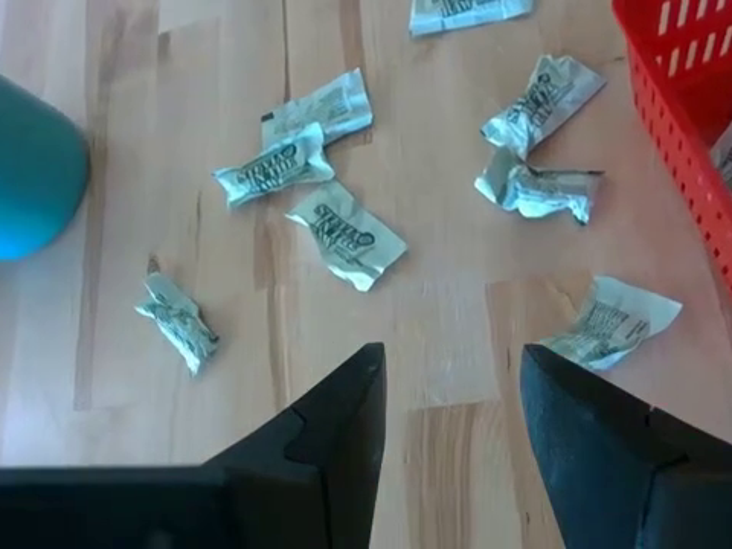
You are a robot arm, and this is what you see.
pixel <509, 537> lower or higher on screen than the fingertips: lower
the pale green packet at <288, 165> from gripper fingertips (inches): 6.6
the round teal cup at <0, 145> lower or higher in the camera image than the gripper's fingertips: higher
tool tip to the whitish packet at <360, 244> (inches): 5.0
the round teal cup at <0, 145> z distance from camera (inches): 9.4
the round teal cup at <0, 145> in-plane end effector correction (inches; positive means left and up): [8.3, 1.4]
